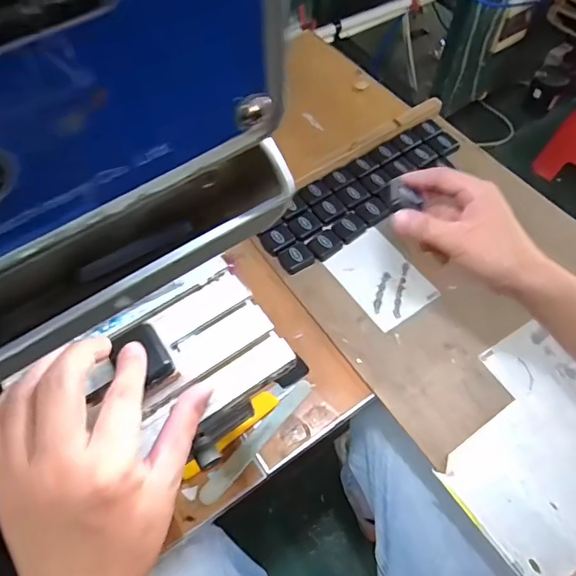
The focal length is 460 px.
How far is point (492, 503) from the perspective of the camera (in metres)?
0.483

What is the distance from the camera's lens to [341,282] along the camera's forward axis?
0.630 meters

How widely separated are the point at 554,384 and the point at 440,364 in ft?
0.443

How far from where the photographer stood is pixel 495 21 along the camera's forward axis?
1300 millimetres

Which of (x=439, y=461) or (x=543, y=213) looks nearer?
(x=439, y=461)

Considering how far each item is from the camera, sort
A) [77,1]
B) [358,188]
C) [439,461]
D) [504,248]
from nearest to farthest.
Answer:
[77,1], [504,248], [439,461], [358,188]

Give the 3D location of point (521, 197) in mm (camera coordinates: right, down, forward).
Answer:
(349, -135, 680)

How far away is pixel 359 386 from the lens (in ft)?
1.836

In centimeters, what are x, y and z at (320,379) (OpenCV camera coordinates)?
(4.1, 11.4, 56.8)

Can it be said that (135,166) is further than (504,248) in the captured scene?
No

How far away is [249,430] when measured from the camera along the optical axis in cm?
53.6

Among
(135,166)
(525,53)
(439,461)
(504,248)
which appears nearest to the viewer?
(135,166)

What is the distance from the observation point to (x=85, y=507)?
0.760ft

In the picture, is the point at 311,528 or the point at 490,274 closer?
the point at 490,274

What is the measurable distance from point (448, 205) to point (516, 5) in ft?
3.908

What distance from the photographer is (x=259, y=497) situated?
42.04 inches

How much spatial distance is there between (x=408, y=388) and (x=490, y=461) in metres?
0.116

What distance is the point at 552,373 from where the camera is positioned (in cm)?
55.5

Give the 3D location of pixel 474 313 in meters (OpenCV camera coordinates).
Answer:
(0.240, 0.033, 0.589)

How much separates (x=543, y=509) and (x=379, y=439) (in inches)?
8.30

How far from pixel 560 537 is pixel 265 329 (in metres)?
0.382

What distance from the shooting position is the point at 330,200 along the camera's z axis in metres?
0.685

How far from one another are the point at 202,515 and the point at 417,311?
35.7cm
